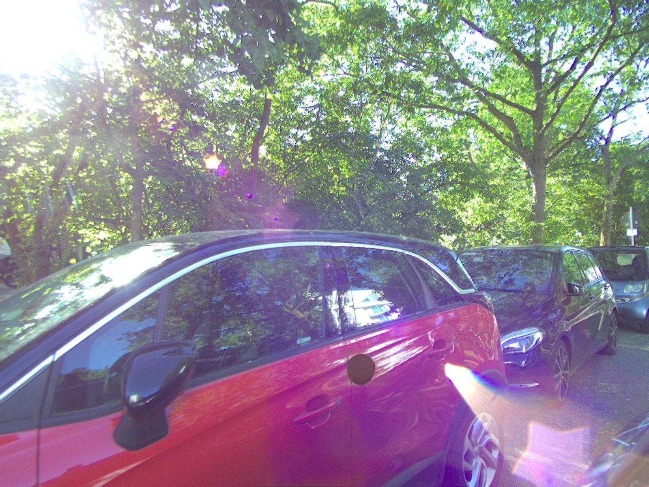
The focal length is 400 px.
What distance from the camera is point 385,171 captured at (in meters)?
10.4

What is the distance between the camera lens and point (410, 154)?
34.5 feet

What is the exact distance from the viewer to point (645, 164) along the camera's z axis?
24877mm

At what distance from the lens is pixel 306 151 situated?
9.84 metres

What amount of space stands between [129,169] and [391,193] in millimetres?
4778

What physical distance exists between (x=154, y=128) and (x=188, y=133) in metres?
0.39

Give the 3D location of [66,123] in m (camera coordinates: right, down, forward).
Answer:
(-2.95, -1.32, 4.43)

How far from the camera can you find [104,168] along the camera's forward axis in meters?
8.69

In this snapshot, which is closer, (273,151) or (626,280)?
(626,280)

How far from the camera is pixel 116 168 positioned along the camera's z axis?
7.80 metres

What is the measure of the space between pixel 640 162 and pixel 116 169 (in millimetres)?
25760

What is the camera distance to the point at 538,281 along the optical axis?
4.62m

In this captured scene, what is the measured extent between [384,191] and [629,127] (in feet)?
95.6

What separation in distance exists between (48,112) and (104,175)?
5.04 meters

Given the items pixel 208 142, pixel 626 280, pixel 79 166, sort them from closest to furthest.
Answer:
pixel 208 142, pixel 626 280, pixel 79 166

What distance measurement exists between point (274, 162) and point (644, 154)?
86.7 feet

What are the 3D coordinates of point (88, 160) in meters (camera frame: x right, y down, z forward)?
(-5.32, -1.79, 8.76)

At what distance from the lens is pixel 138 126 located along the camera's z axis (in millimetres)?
4504

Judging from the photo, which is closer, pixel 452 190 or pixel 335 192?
pixel 452 190

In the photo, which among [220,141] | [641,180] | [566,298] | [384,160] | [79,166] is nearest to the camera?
[566,298]

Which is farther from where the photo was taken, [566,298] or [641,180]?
[641,180]

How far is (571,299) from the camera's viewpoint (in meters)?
4.44

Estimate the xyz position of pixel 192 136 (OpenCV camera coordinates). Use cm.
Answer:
(-151, -118, 451)
